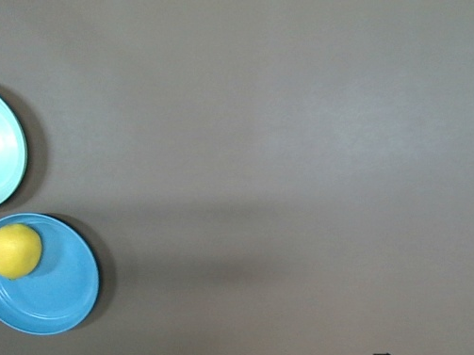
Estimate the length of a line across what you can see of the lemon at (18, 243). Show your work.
Real span ≈ 8.0 cm
Endpoints: (0, 274), (28, 226)
Span in the image = √((28 - 0)² + (274 - 226)²) = 56 px
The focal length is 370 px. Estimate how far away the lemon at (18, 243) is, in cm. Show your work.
Depth = focal length · real span / span in the image = 370 · 8.0 / 56 = 52.9 cm
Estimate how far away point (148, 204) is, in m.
0.56
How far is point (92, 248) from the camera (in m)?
0.58
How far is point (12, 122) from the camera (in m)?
0.53
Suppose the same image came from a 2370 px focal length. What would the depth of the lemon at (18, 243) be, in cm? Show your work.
Depth = focal length · real span / span in the image = 2370 · 8.0 / 56 = 338.6 cm
